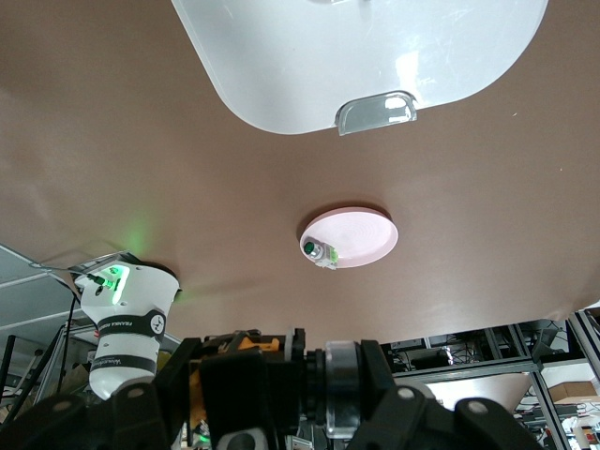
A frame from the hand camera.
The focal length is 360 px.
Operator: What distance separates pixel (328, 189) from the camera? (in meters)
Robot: 0.584
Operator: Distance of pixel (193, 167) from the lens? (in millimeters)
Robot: 535
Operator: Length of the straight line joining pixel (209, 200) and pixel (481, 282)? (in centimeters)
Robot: 65.9
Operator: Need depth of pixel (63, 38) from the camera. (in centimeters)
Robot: 38.3
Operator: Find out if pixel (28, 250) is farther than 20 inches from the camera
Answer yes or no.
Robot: Yes
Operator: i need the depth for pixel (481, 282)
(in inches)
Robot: 33.9
